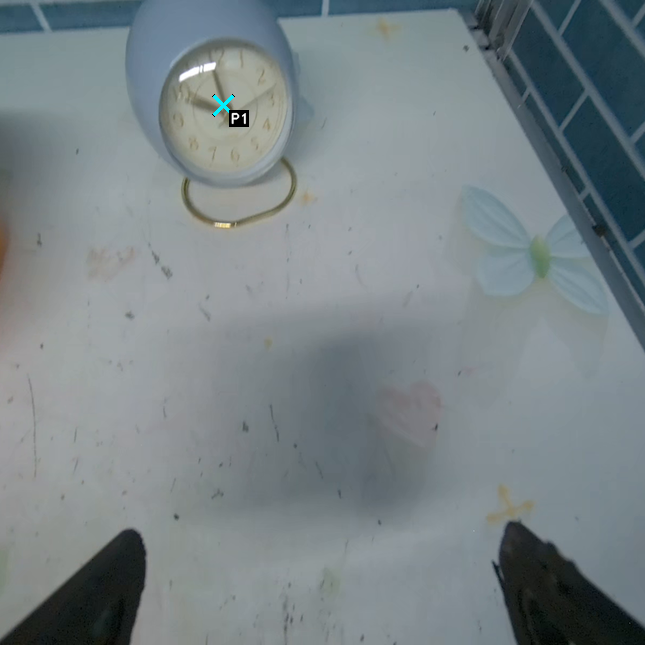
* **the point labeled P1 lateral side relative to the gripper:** left
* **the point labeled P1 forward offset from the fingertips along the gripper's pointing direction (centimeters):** 15
